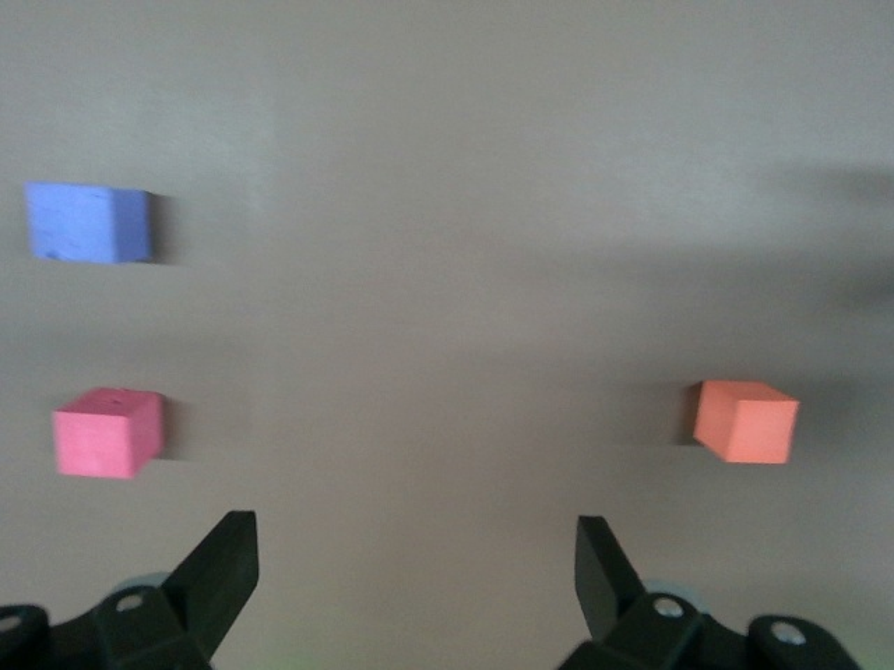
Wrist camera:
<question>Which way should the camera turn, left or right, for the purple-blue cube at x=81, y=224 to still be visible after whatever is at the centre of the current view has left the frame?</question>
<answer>Left.</answer>
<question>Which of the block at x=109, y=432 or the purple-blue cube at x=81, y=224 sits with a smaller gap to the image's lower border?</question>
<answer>The block.</answer>
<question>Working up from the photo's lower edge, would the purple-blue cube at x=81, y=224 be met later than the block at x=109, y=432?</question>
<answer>Yes.</answer>
